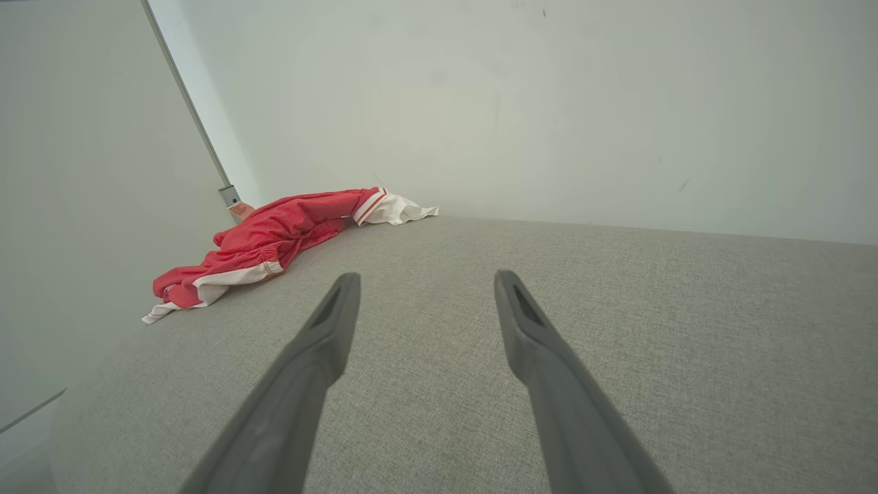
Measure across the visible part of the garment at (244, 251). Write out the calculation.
Actual size ~ 36.3 cm
Endpoints: (153, 288), (390, 194)
Apparent size = sqrt((390 - 153)**2 + (288 - 194)**2) = 255 px
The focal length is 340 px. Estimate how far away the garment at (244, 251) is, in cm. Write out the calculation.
Depth = focal length * actual size / apparent size = 340 * 36.3 / 255 = 48.4 cm
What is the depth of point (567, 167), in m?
0.543
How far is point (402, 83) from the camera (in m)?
0.633
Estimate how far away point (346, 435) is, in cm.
21.2
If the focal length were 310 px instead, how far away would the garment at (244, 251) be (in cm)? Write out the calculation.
Depth = focal length * actual size / apparent size = 310 * 36.3 / 255 = 44.1 cm
